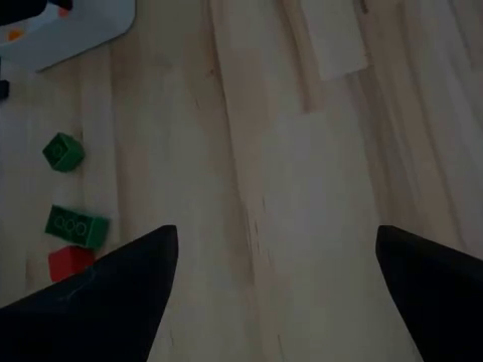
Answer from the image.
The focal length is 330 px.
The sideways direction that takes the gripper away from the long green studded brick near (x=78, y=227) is right.
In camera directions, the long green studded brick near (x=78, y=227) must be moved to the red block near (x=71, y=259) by 0.001 m to the left, 0.030 m down and 0.011 m back.
